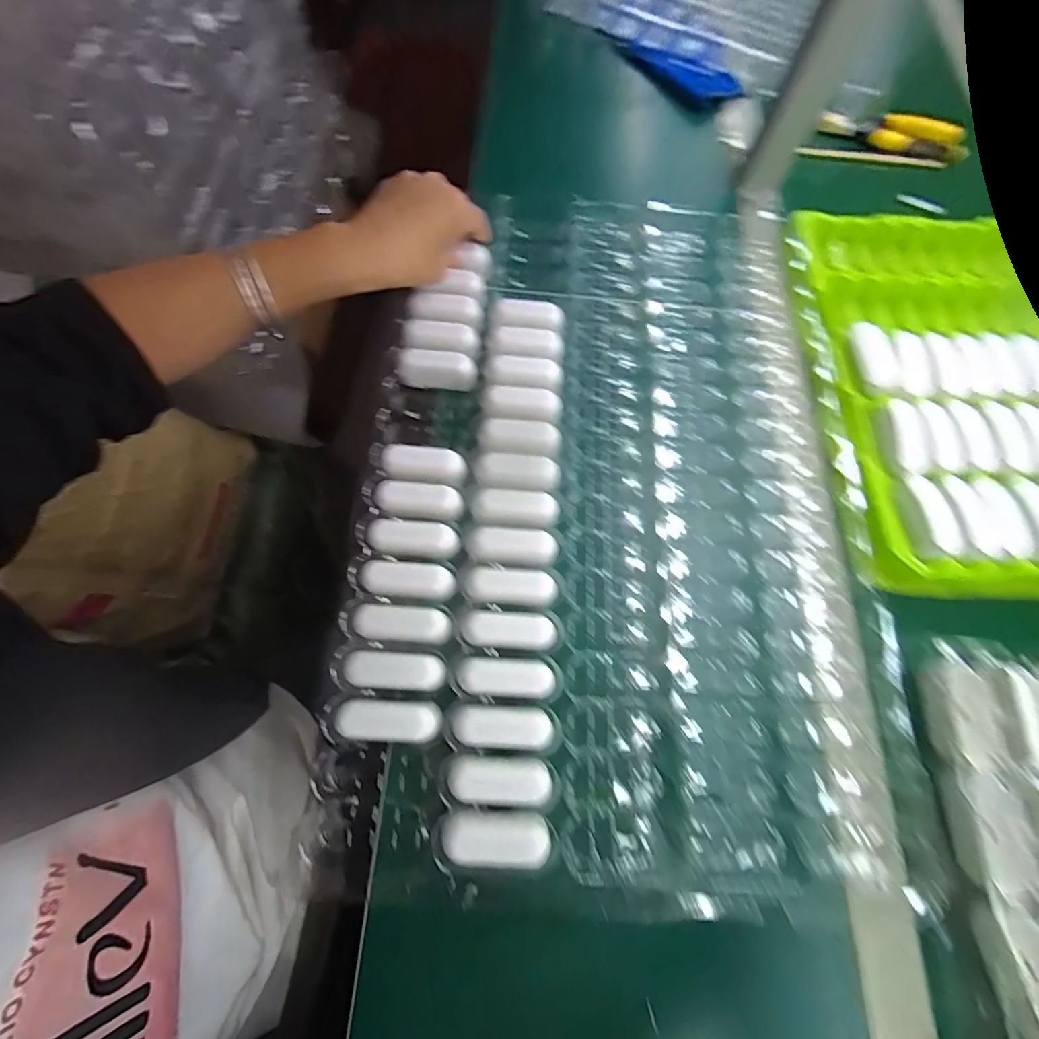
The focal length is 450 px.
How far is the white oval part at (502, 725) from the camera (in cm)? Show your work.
Edges: (449, 726), (555, 731)
Physical size ≈ 7.0 cm
Apparent size = √((555 - 449)² + (731 - 726)²) = 106 px
Distance = focal length × physical size / apparent size = 450 × 7.0 / 106 = 29.7 cm
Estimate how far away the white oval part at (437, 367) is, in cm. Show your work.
Edges: (397, 367), (477, 374)
Physical size ≈ 7.1 cm
Apparent size = √((477 - 397)² + (374 - 367)²) = 80 px
Distance = focal length × physical size / apparent size = 450 × 7.1 / 80 = 39.9 cm
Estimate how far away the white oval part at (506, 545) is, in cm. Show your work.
Edges: (466, 544), (559, 550)
Physical size ≈ 6.9 cm
Apparent size = √((559 - 466)² + (550 - 544)²) = 93 px
Distance = focal length × physical size / apparent size = 450 × 6.9 / 93 = 33.4 cm
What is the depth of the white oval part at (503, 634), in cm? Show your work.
Edges: (460, 629), (559, 635)
Physical size ≈ 7.0 cm
Apparent size = √((559 - 460)² + (635 - 629)²) = 99 px
Distance = focal length × physical size / apparent size = 450 × 7.0 / 99 = 31.8 cm
